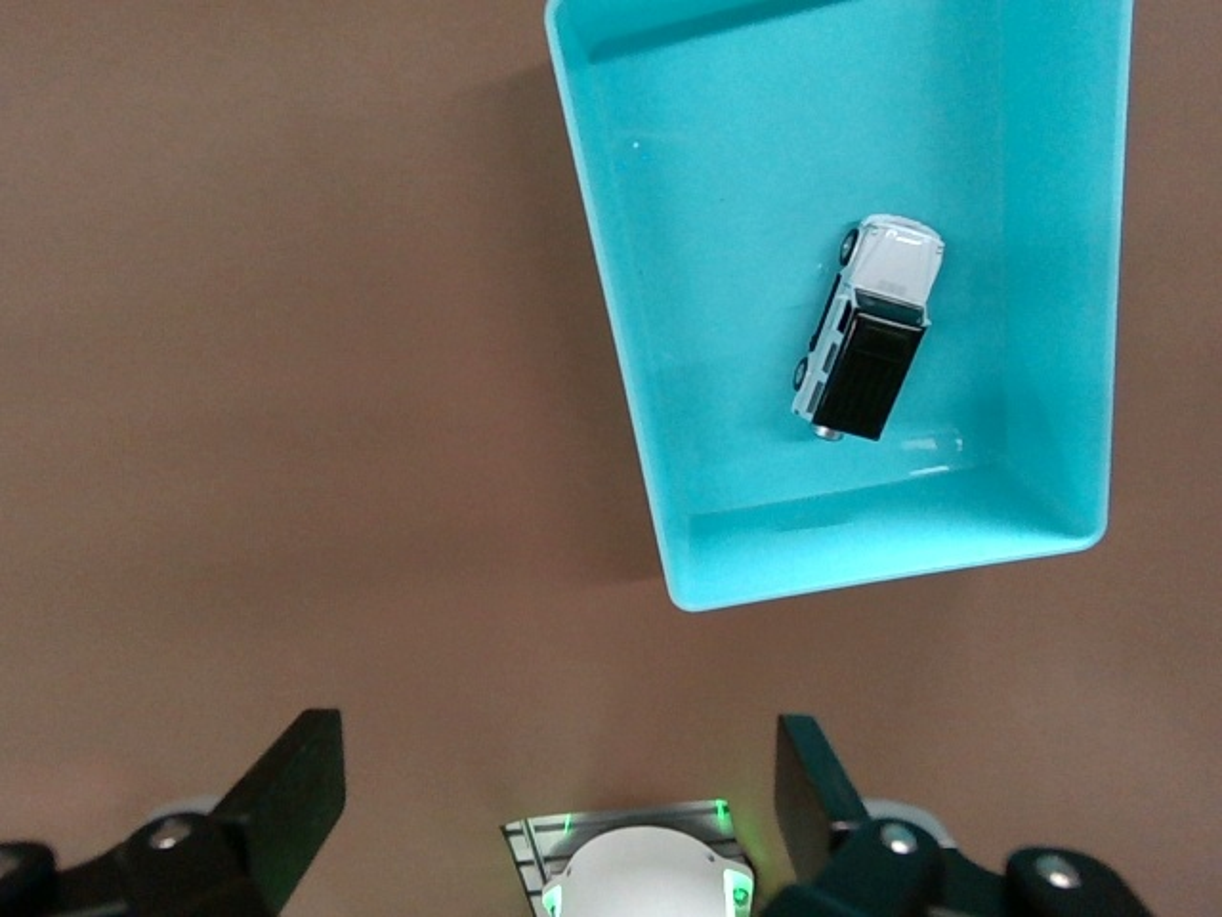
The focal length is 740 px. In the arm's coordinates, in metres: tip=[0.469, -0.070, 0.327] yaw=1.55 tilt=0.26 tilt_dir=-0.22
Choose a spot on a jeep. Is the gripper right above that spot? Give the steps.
Jeep: pixel (869, 329)
Where the gripper would land: (620, 365)
Gap right in the picture ≈ 0.141 m
Gap up in the picture ≈ 0.033 m
Picture right, in the arm's axes = (cos(yaw), sin(yaw)) = (cos(1.55), sin(1.55)) = (0.021, 1.000)
Picture up, in the arm's axes = (-sin(yaw), cos(yaw)) = (-1.000, 0.021)
Move = gap right * picture right + gap up * picture up = 0.141 * (0.021, 1.000) + 0.033 * (-1.000, 0.021) = (-0.030, 0.142) m
New position = tip + move = (0.469, -0.070) + (-0.030, 0.142) = (0.439, 0.072) m
Length of the move = sqrt((-0.030)^2 + 0.142^2) = 0.145 m
Lined up (within 0.02 m)? 0.145 >= 0.02, so no
